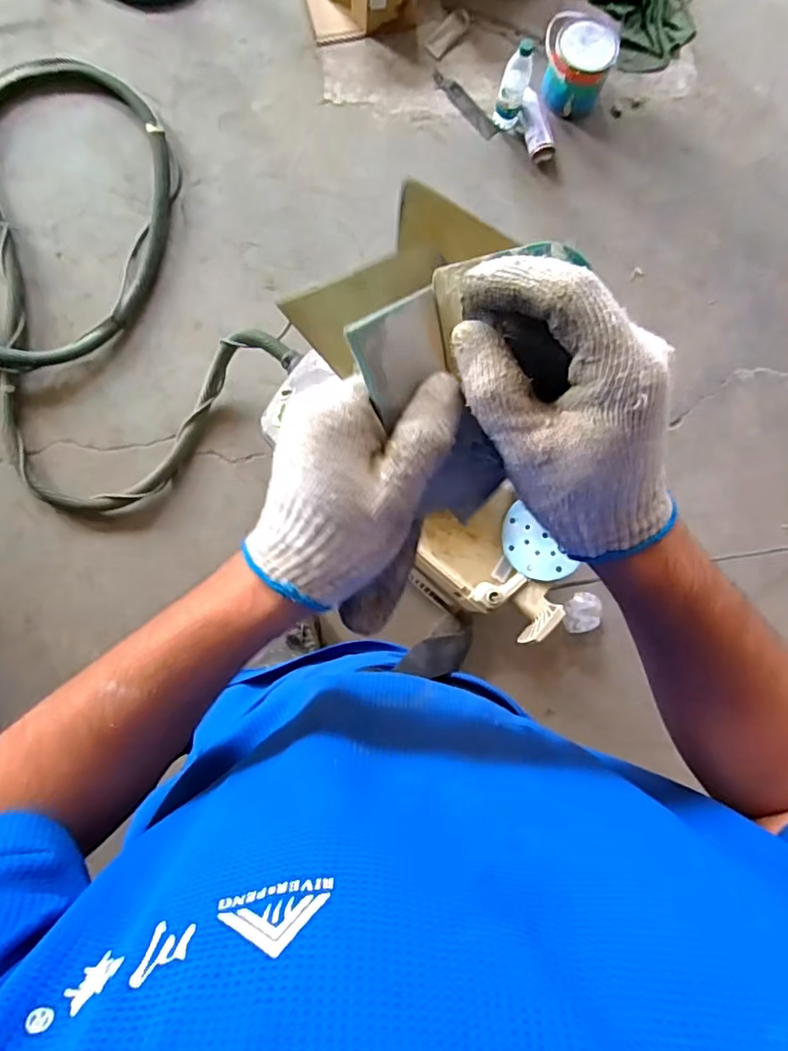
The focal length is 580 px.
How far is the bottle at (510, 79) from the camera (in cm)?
145.2
